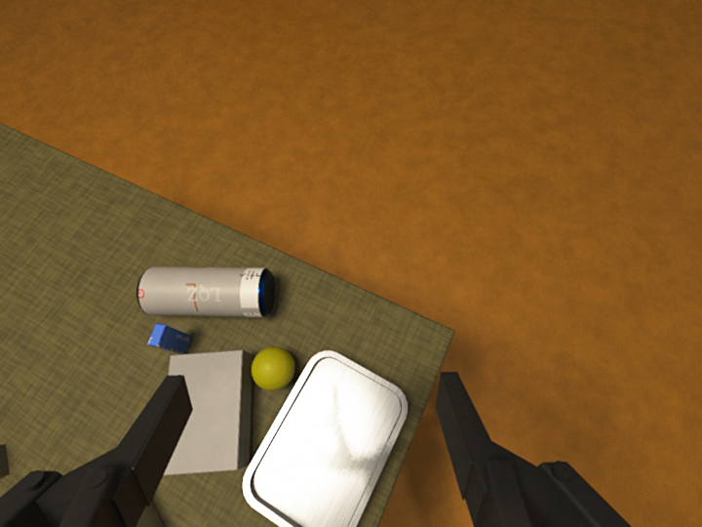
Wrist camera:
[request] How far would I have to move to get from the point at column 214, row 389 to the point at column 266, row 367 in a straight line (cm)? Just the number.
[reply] 5.5
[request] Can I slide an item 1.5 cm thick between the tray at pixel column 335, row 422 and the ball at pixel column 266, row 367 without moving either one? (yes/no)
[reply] No.
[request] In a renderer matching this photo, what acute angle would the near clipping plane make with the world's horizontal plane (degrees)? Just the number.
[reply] 22
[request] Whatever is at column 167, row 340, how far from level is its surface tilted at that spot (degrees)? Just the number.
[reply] 90
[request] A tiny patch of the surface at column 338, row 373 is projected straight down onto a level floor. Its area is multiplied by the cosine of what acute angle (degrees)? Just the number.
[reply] 0
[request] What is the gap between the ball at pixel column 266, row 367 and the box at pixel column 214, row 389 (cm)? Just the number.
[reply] 0.6
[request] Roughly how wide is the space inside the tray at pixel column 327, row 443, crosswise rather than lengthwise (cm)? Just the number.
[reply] 9.8
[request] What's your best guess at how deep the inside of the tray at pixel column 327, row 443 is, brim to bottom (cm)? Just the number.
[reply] 1.4
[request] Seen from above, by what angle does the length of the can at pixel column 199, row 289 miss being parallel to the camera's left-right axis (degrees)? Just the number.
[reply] 2
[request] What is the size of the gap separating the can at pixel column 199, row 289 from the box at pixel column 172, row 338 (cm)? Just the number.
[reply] 1.5
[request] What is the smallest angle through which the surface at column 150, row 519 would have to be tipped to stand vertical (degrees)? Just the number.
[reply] 0
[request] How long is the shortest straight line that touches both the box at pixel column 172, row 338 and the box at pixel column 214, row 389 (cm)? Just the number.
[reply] 0.5
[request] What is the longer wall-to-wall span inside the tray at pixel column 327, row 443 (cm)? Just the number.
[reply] 14.3
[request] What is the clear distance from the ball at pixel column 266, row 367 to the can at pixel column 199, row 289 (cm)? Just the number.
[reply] 3.3
